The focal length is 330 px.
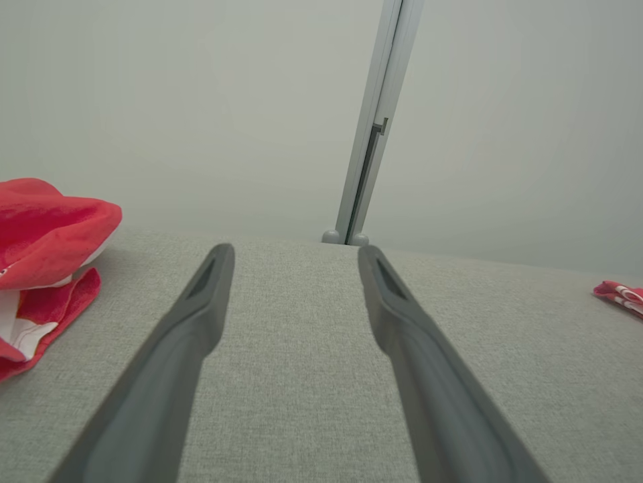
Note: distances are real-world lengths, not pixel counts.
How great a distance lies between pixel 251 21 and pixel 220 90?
0.442 feet

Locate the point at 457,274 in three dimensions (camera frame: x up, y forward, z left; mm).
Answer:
(-42, 434, -175)

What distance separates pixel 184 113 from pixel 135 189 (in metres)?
0.21

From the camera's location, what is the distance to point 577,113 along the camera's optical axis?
68.4 cm

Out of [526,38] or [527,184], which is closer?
[526,38]

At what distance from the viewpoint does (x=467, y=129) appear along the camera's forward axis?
68.7 cm

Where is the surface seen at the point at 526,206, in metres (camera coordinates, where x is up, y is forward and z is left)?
(0.081, 0.785, -0.482)

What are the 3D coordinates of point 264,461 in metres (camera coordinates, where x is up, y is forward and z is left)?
(-0.129, 0.192, 0.033)

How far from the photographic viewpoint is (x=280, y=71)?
1.986 ft

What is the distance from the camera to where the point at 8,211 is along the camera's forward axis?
23.7 centimetres

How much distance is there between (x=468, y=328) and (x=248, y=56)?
574 millimetres

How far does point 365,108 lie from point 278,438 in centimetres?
60.5

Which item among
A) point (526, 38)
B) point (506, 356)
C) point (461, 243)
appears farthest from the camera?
point (461, 243)

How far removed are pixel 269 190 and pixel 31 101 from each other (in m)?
0.50

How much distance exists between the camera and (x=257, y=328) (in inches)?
11.09

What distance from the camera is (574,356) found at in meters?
0.32

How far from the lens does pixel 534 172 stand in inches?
29.30

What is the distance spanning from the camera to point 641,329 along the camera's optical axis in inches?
14.94

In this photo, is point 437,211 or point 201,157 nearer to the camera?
point 201,157

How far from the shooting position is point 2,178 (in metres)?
0.66

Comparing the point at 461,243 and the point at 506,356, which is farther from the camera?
the point at 461,243

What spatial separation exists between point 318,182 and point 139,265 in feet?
1.49

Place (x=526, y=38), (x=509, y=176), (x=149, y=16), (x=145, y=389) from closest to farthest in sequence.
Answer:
(x=145, y=389) → (x=149, y=16) → (x=526, y=38) → (x=509, y=176)
